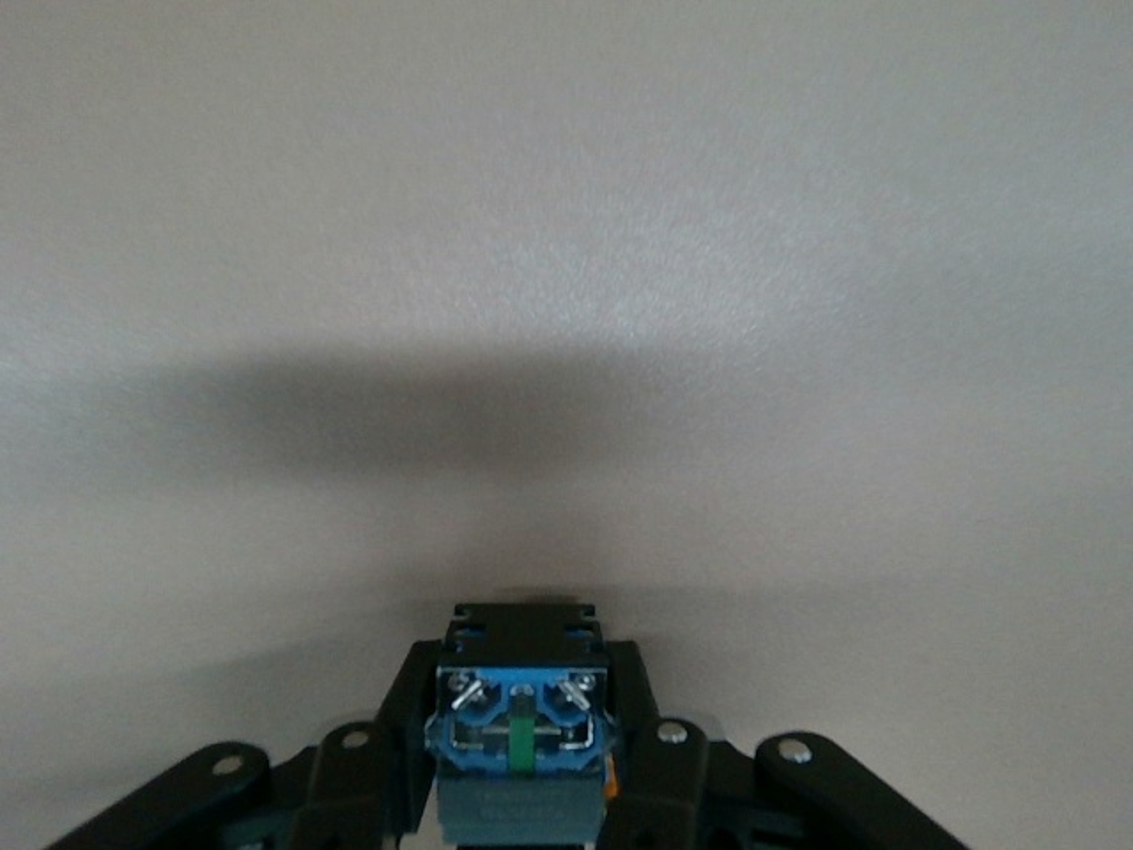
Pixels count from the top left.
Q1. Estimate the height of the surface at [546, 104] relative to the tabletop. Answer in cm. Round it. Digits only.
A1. 0

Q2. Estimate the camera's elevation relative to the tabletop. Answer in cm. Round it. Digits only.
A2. 16

